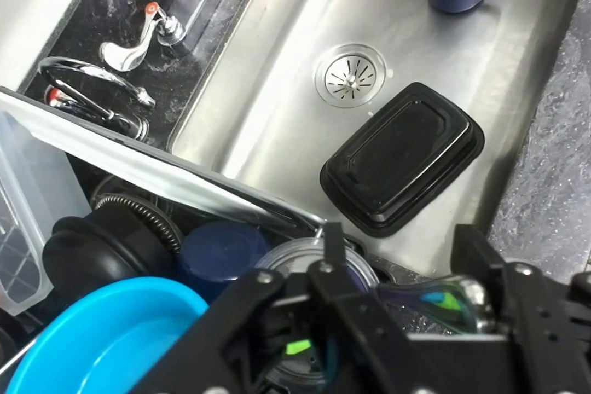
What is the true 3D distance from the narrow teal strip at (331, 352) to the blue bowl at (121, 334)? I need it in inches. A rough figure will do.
8
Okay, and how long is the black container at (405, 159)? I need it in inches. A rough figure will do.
9
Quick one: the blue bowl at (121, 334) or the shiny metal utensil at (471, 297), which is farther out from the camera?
blue bowl
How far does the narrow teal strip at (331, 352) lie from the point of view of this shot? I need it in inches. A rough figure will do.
4
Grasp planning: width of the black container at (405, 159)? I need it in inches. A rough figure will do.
6
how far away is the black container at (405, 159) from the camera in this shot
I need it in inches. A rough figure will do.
22
